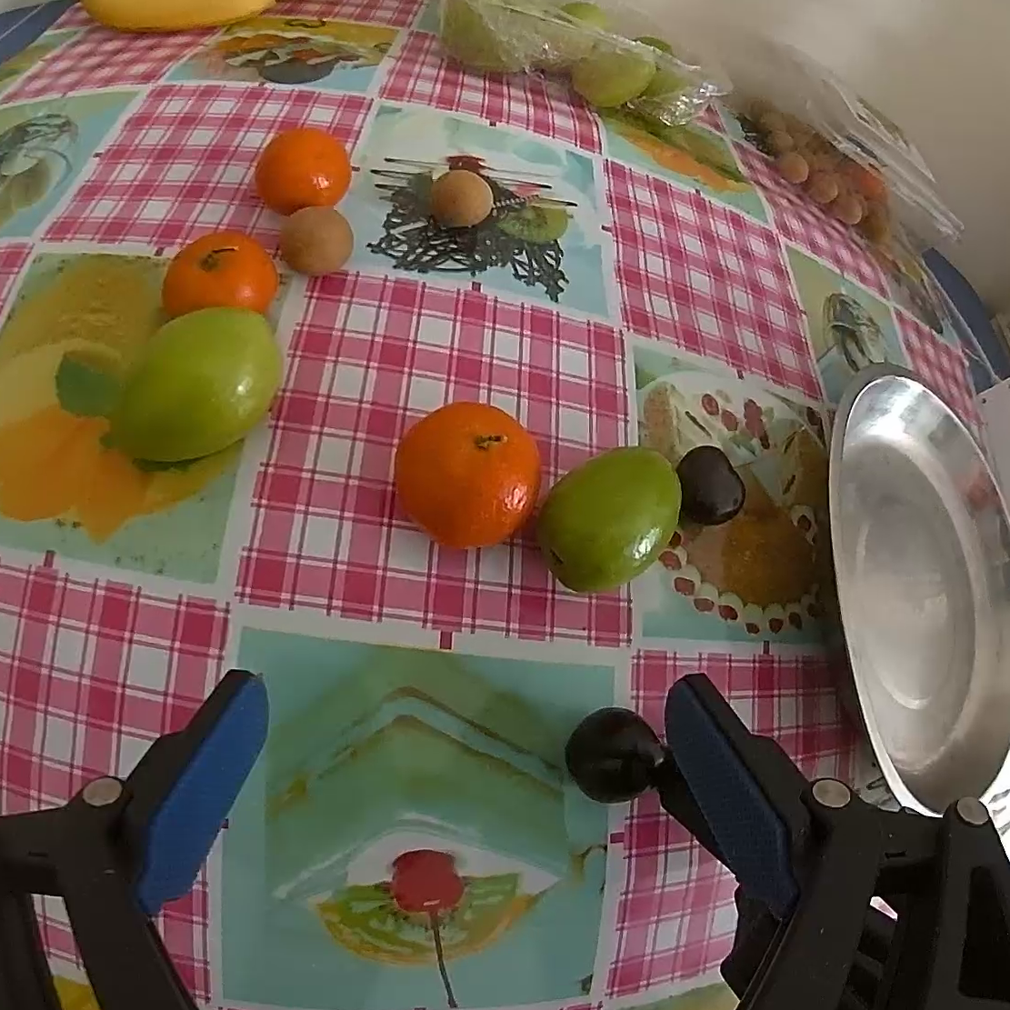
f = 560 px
Which sideways nudge to the small brown fruit at (315,235) is the risky one with the green fruit at (607,517) nearby, right or left from the camera's view? right
If the image is revealed gradually from the bottom up, which of the small brown fruit at (315,235) or the green fruit at (607,517) appears first? the green fruit
After rotating the image a quarter turn to the right, would the green fruit at (607,517) sit below or above the small brown fruit at (315,235)? below
